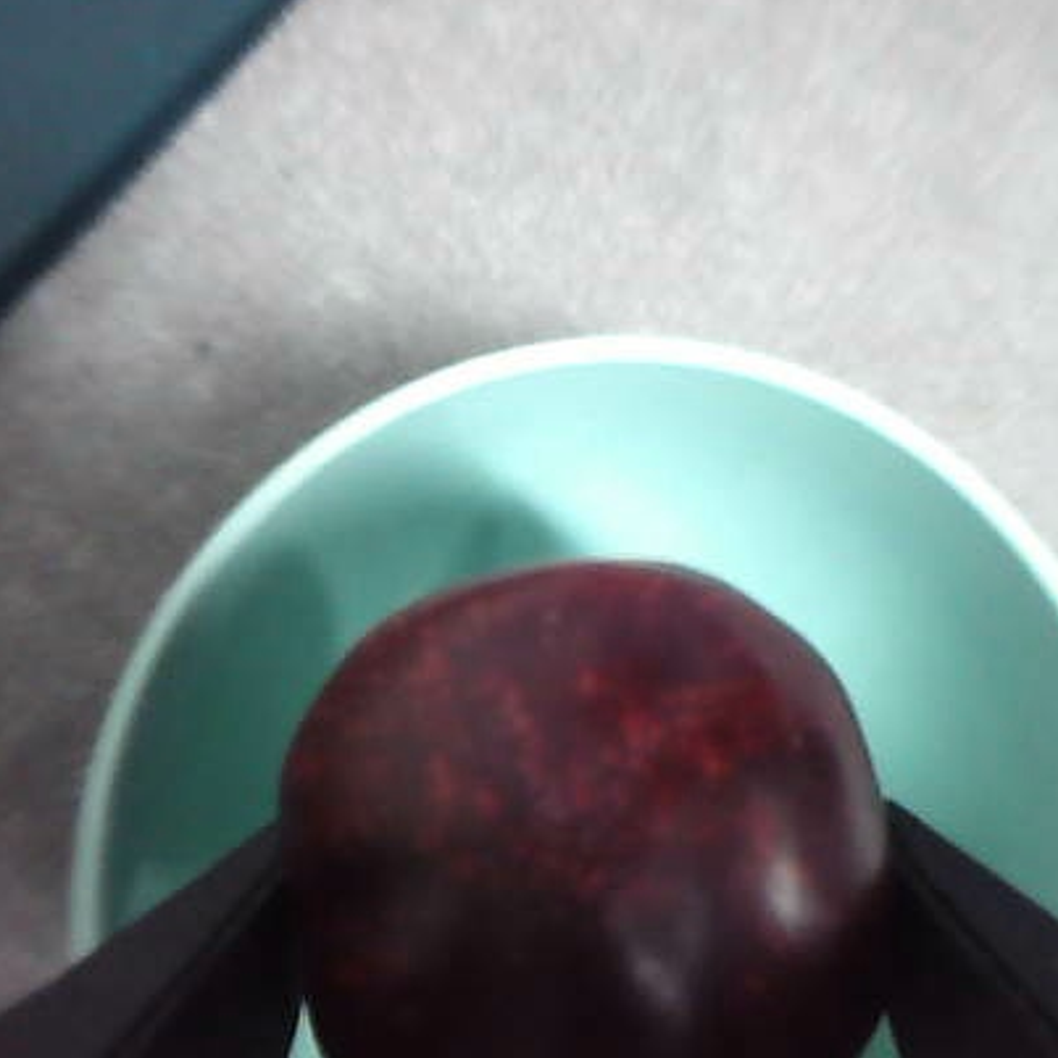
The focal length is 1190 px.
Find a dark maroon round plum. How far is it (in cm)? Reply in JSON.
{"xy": [585, 822], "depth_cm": 9.5}
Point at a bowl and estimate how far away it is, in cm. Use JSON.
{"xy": [725, 461], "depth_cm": 17.0}
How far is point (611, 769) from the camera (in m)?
0.10
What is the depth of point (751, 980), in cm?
9.5
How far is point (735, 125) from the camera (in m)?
0.22
